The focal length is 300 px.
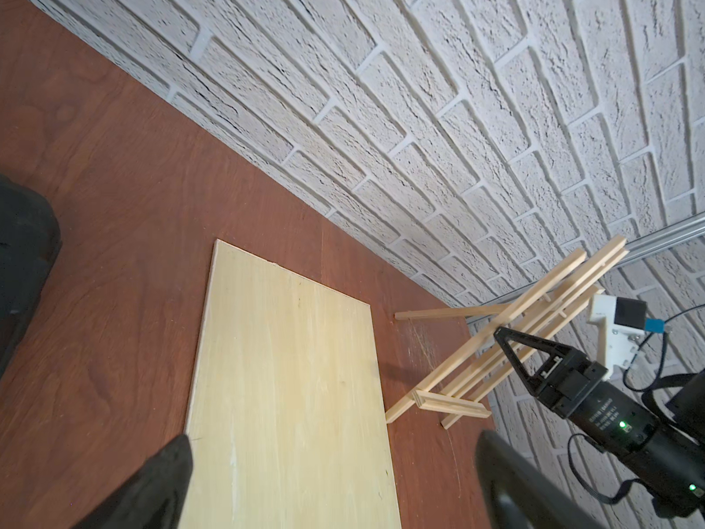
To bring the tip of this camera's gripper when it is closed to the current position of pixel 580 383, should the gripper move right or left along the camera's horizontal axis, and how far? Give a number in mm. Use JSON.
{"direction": "right", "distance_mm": 255}

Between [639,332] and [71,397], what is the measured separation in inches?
22.25

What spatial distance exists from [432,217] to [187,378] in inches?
21.10

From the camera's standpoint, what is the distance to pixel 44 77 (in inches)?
12.17

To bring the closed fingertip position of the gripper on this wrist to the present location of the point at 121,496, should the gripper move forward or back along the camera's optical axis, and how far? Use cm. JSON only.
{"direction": "back", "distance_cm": 3.2}

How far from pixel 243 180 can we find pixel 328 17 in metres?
0.236

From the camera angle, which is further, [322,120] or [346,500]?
[322,120]

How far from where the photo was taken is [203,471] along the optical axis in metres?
0.258

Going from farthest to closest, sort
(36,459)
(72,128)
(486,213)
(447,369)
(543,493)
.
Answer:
1. (486,213)
2. (447,369)
3. (72,128)
4. (36,459)
5. (543,493)

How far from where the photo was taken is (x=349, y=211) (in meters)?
0.620

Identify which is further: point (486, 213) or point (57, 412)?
point (486, 213)

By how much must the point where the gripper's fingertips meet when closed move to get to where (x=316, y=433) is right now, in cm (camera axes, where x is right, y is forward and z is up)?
(-4.1, 26.8, -14.3)

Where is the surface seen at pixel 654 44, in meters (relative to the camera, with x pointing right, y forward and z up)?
(0.401, 0.426, 0.274)

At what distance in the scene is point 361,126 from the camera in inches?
19.22

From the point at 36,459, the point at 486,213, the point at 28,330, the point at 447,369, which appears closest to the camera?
the point at 36,459

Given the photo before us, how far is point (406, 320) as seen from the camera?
64.7 centimetres

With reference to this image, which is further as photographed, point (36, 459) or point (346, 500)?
point (346, 500)

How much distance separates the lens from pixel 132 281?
0.284m

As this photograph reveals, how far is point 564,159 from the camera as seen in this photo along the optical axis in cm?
56.1

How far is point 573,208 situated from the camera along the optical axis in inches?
25.94

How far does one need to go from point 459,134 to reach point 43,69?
0.553m

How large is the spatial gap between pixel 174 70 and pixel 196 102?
4.4 cm

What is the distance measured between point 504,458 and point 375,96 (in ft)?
1.536

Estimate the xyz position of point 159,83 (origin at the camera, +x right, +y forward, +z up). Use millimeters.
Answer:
(-273, 410, 239)

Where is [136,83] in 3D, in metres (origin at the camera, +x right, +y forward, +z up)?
(-0.297, 0.396, 0.232)

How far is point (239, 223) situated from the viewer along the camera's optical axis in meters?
0.422

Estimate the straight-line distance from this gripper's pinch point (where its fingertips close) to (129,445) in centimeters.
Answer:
23.9
